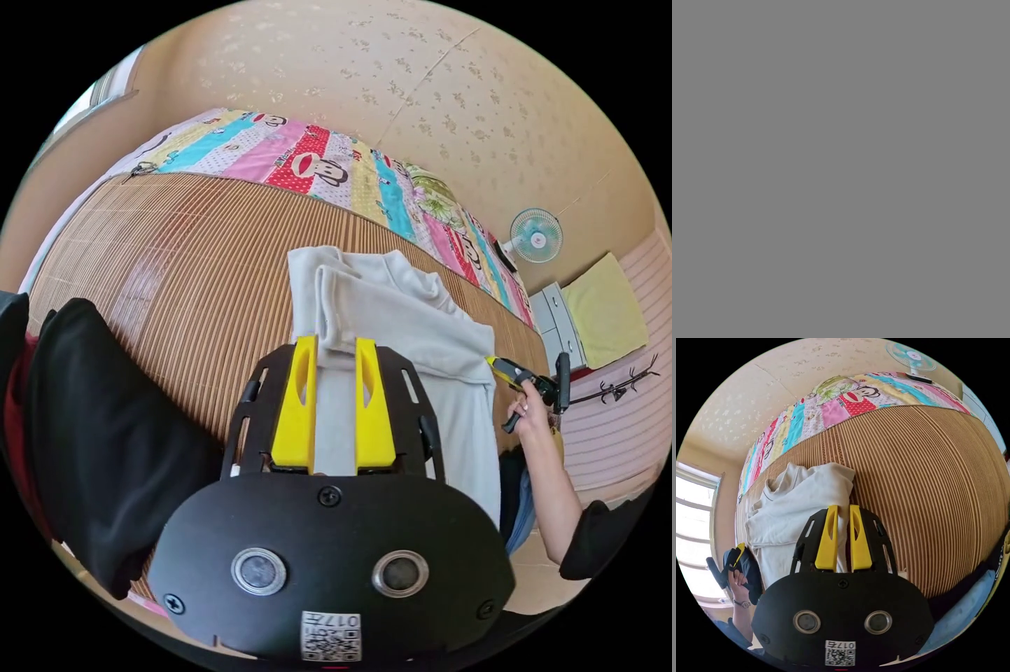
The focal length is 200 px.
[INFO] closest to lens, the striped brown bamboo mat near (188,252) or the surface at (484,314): the striped brown bamboo mat near (188,252)
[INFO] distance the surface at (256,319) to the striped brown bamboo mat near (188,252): 16 centimeters
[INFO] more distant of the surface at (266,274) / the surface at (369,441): the surface at (266,274)
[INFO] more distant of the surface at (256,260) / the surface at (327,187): the surface at (327,187)
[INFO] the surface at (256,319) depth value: 24 centimeters
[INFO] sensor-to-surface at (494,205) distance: 81 centimeters
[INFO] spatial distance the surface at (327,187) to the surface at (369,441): 54 centimeters
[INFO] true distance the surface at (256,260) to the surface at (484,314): 63 centimeters
